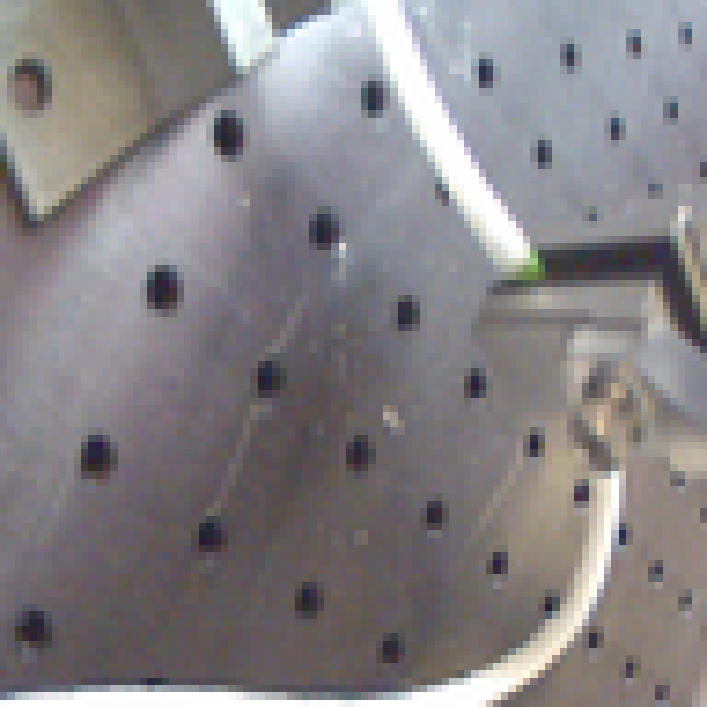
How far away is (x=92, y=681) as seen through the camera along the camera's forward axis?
12.3cm

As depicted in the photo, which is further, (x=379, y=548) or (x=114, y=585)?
(x=379, y=548)

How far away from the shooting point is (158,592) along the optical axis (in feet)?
0.428

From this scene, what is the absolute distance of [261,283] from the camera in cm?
14.1

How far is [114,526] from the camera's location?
0.125 meters

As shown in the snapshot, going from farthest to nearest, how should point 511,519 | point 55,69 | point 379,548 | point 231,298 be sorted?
point 511,519, point 379,548, point 231,298, point 55,69

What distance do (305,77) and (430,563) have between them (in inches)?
3.28

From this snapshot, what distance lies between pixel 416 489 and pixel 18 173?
0.315 feet

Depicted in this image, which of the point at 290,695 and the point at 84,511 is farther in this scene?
the point at 290,695

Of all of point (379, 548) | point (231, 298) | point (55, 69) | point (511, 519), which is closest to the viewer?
point (55, 69)

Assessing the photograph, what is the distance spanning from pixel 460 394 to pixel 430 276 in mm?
22

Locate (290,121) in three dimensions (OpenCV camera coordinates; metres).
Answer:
(-0.012, -0.033, 0.143)

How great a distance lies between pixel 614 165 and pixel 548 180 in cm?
3.2

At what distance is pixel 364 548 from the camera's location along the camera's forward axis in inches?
6.22

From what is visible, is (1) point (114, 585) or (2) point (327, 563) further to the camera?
(2) point (327, 563)

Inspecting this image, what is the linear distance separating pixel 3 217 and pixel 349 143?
6.9cm

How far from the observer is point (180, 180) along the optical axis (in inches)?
5.11

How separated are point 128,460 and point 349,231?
55 millimetres

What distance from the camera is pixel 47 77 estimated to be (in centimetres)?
11.2

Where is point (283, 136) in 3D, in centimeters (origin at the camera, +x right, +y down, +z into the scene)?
(-1.3, -3.0, 14.2)

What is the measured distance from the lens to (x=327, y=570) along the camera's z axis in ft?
0.501

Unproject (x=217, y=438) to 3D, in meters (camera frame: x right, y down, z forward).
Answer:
(-0.024, 0.011, 0.136)

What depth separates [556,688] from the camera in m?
0.203
